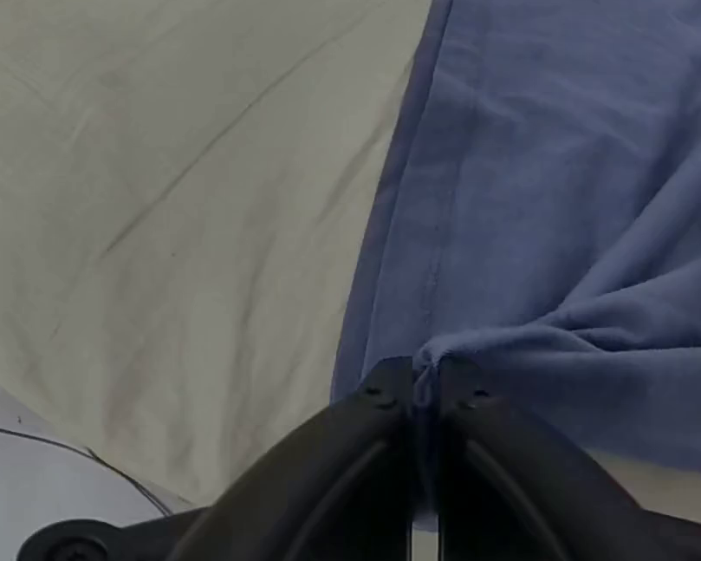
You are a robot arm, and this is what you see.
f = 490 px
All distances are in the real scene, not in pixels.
straight-line distance the spot at pixel 479,319 to the spot at pixel 691,87	162 mm
sensor-to-spot at pixel 210,172 distance	174 mm
depth to the spot at pixel 48,153	179 mm
real distance the spot at pixel 210,172 to the spot at pixel 348,75	70 mm
the spot at pixel 59,412 z distance from camera	145 mm
real distance the spot at pixel 59,412 to the spot at pixel 48,153	103 mm
camera depth of the spot at pixel 479,319	148 mm
